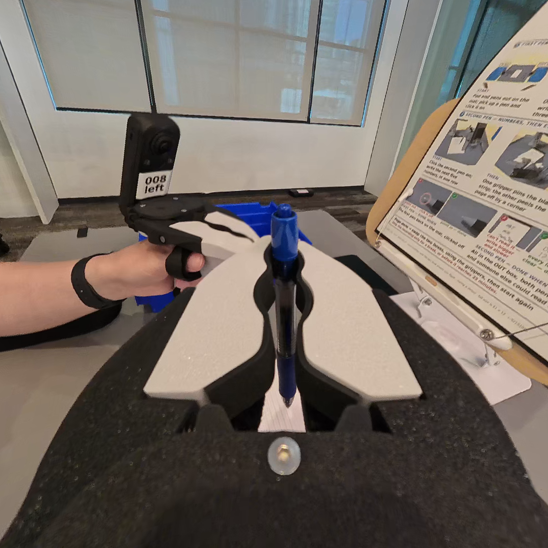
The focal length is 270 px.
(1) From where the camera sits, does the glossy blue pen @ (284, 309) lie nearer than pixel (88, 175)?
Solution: yes
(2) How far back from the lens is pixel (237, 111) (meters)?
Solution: 2.7
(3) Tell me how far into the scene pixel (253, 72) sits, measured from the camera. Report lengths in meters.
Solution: 2.5
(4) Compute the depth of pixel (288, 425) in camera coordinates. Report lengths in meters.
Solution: 0.3
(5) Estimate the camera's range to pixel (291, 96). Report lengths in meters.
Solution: 2.8
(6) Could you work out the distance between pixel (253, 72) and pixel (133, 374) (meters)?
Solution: 3.1
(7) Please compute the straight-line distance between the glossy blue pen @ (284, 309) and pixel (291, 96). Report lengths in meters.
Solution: 3.2
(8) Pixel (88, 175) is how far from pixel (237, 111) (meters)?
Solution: 1.5
